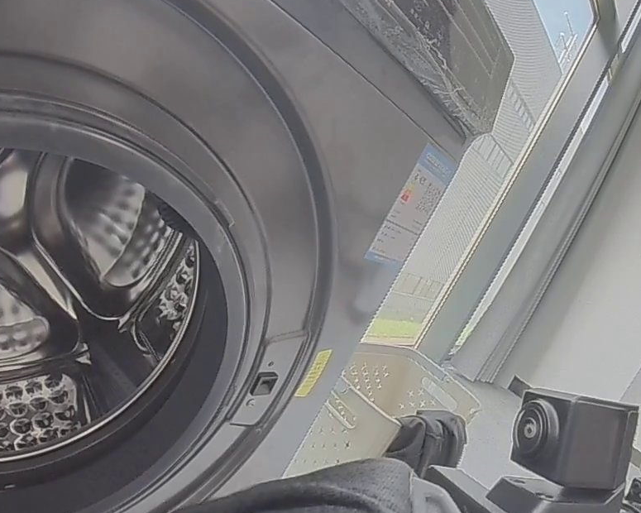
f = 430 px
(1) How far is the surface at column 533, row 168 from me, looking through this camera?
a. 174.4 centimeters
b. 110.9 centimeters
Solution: a
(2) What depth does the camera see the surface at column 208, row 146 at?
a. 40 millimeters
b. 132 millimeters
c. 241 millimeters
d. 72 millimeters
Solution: c
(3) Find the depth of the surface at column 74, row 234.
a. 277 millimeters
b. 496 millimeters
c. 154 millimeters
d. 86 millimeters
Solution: b
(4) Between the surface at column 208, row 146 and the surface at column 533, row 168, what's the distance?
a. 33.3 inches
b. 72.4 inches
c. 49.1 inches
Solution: b
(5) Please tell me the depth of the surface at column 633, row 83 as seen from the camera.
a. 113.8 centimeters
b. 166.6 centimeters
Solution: b
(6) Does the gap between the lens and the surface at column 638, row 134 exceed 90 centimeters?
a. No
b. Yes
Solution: b
